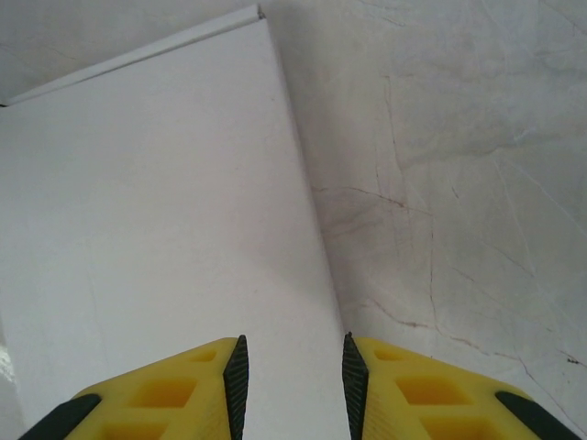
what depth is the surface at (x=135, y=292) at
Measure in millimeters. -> 156 mm
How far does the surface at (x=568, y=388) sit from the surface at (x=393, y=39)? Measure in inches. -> 6.6 in
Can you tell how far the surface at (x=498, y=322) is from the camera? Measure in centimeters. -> 15.4 cm
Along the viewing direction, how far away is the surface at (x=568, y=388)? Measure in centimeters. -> 14.9 cm
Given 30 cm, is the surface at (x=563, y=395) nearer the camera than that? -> Yes
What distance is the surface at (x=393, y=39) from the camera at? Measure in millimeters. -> 161 mm
